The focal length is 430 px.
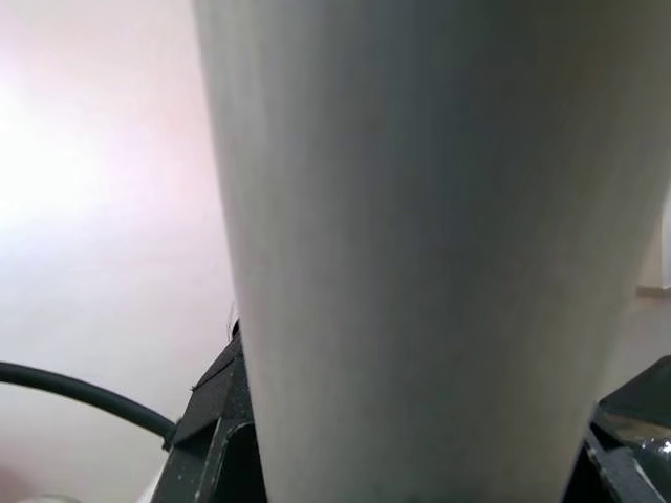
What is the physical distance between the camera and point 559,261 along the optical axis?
0.154 ft

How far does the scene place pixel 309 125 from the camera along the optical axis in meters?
0.044

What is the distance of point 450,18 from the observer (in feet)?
0.128

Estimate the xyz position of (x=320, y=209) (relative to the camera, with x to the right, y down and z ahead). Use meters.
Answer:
(-0.001, -0.004, 0.046)

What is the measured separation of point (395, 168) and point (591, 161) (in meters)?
0.020

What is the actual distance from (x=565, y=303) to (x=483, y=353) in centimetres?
1.1

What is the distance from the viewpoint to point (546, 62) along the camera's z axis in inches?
1.58

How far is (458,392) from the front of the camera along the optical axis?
51 millimetres

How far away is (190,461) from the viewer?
0.061m

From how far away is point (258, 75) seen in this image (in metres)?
0.044

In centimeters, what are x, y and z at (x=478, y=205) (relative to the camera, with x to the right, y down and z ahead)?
(1.5, -0.4, 4.3)

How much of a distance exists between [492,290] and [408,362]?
0.042ft

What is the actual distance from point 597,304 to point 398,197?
0.028 meters

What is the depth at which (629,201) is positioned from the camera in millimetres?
45

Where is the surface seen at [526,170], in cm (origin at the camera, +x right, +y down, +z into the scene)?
(2.0, -0.8, 4.3)

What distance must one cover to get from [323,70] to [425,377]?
3.6cm

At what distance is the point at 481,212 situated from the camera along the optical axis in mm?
44
